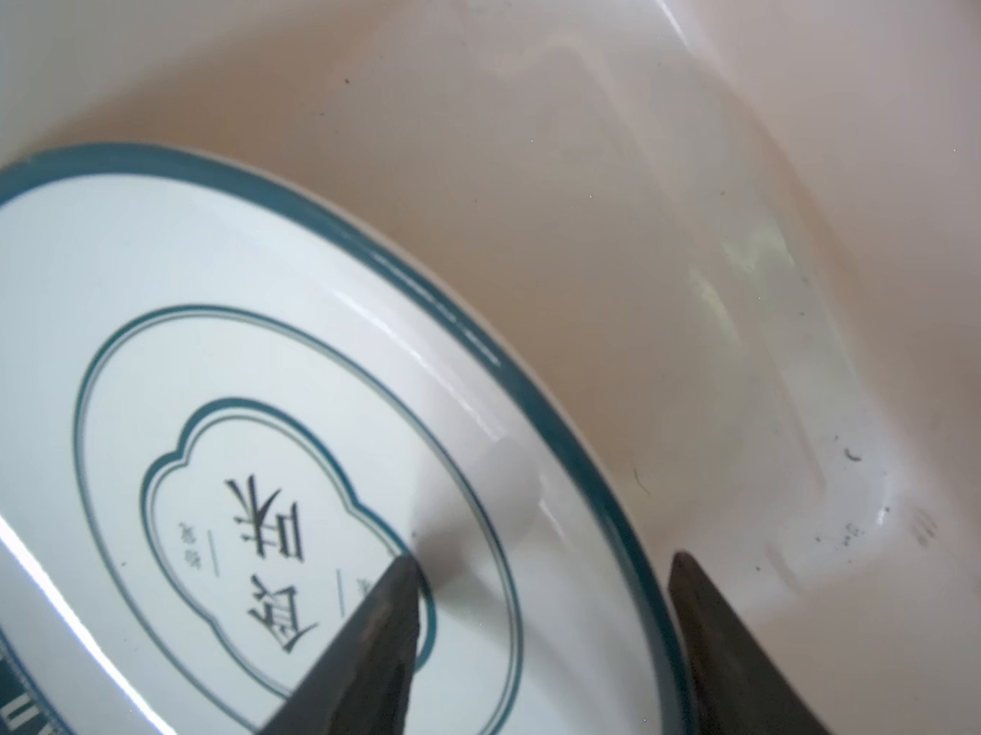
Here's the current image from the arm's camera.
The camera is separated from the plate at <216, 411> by 103 millimeters.
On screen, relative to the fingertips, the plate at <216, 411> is higher.
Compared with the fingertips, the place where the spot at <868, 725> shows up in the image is lower.
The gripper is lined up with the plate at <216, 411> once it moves 69 millimeters to the left and 23 millimeters up.
